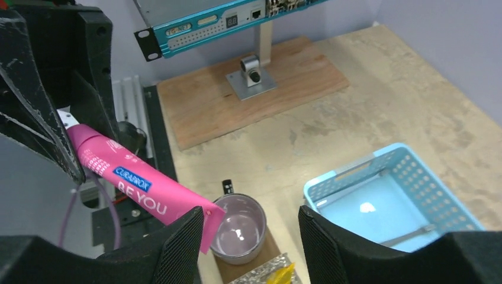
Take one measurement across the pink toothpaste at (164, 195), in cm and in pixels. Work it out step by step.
Physical size ≈ 14.6 cm
Edge pixels: (70, 127), (216, 233)
Size in the image = √((216 − 70)² + (233 − 127)²) = 180 px
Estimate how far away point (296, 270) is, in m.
0.422
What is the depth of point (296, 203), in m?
0.485
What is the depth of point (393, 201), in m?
0.478
